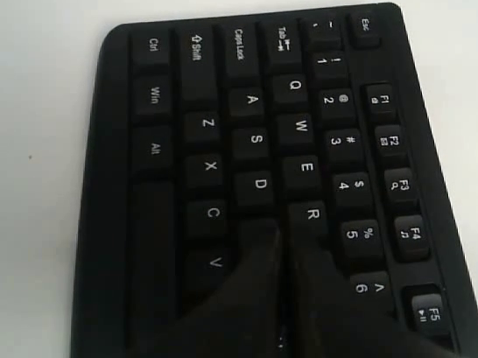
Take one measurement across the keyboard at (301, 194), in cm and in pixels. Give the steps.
True size ≈ 14.1 cm
Edge pixels: (82, 196), (446, 194)
Apparent size = √((446 − 82)² + (196 − 194)²) = 364 px
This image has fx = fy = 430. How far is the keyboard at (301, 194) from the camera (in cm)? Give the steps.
Depth = focal length × true size / apparent size = 430 × 14.1 / 364 = 16.7 cm
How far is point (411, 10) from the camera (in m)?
0.221
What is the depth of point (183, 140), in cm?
17.0
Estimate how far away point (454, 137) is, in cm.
19.7
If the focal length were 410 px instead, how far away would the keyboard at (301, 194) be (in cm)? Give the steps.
Depth = focal length × true size / apparent size = 410 × 14.1 / 364 = 15.9 cm
